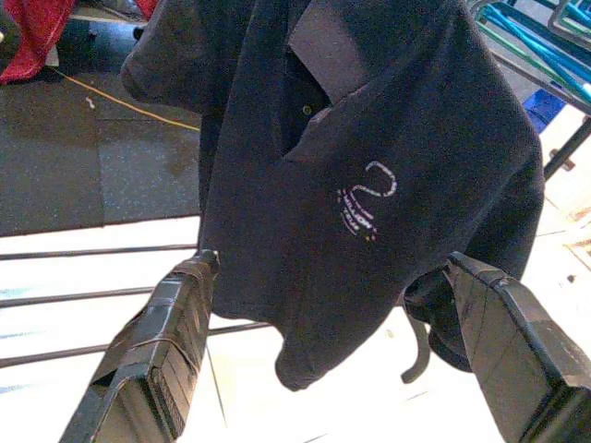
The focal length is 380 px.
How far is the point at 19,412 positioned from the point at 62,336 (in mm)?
137

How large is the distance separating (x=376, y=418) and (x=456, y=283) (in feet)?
2.661

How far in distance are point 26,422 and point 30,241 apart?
0.386 meters

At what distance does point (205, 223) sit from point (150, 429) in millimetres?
506

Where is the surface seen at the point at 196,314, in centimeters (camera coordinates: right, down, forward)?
(-2.3, 2.3, 8.5)

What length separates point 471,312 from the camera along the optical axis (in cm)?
9.4

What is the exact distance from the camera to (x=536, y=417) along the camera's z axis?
67 millimetres

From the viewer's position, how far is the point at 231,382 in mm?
763

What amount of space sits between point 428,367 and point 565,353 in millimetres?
926

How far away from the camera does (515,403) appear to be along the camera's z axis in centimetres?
7.3

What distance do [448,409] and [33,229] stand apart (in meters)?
1.039

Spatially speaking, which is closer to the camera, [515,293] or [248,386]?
[515,293]

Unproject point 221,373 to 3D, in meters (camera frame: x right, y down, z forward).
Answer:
(-0.156, 0.330, 0.769)

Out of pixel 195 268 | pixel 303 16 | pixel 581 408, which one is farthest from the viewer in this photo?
pixel 303 16

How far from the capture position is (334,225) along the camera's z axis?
0.419 metres

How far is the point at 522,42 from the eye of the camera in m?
0.499

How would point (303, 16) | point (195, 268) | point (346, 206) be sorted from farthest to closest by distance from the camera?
point (346, 206) → point (303, 16) → point (195, 268)

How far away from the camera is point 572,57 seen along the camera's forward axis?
427 millimetres

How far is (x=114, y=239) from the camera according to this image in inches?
35.21

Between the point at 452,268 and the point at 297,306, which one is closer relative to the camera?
the point at 452,268

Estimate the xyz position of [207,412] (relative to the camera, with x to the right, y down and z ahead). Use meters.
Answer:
(-0.173, 0.384, 0.718)

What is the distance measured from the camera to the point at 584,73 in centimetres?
42.3
